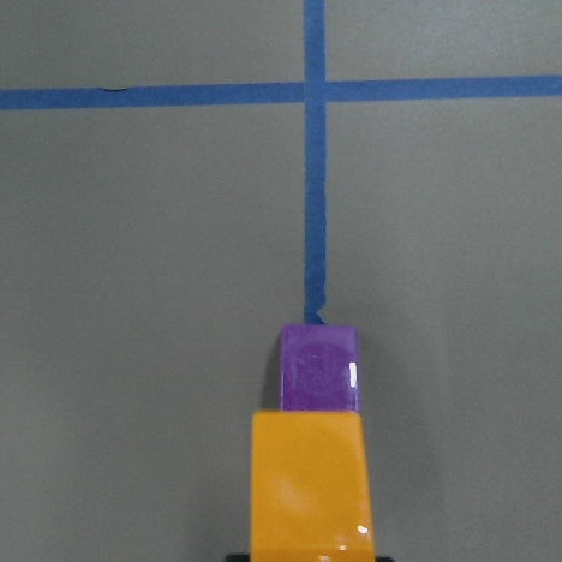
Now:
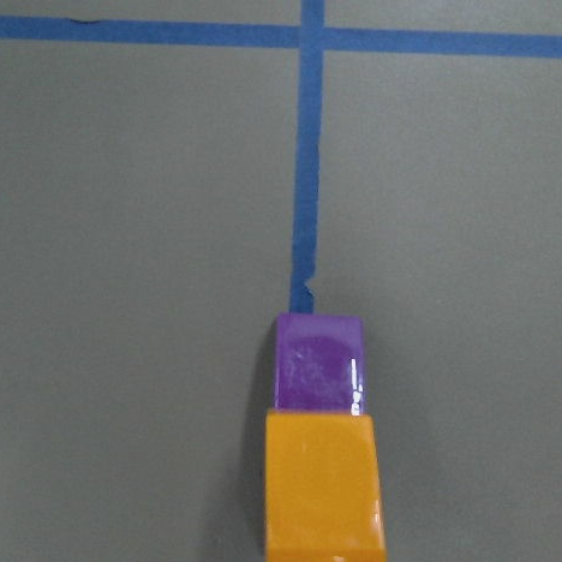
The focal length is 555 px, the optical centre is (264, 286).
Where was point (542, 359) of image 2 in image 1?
[539, 374]
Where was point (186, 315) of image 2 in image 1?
[213, 345]
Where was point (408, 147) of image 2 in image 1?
[407, 185]
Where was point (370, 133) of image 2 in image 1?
[371, 175]
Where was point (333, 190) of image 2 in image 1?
[339, 227]
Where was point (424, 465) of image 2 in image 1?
[433, 474]
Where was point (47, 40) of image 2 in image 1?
[83, 108]
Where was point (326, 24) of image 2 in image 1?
[327, 79]
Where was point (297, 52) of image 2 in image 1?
[302, 105]
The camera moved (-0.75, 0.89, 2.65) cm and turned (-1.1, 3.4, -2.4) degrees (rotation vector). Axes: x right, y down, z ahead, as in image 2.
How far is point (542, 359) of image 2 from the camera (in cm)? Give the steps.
Match in image 1: (539, 374)
Lens distortion: small
With the camera's turn undone = (539, 374) rotated by (1.1, -3.4, 2.4) degrees = (495, 371)
Disparity in x = 495 − 542 = -47 px
Pixels from centre = 495 − 264 = 231 px
Depth = (focal length × move right − pixels from centre × move ahead) / disparity = (555 × (-0.75) − 231 × 2.65) / (-47) = (-416.25 − 612.15) / (-47) = -1028.4 / (-47) = 21.9 cm
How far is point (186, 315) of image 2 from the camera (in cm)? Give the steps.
Match in image 1: (213, 345)
Lens distortion: small
With the camera's turn undone = (213, 345) rotated by (1.1, -3.4, 2.4) degrees = (177, 332)
Disparity in y = 332 − 315 = 17 px
Pixels from centre = 332 − 286 = 46 px
Depth = (focal length × move down − pixels from centre × move ahead) / disparity = (555 × 0.89 − 46 × 2.65) / 17 = (493.95 − 121.9) / 17 = 372.05 / 17 = 21.9 cm
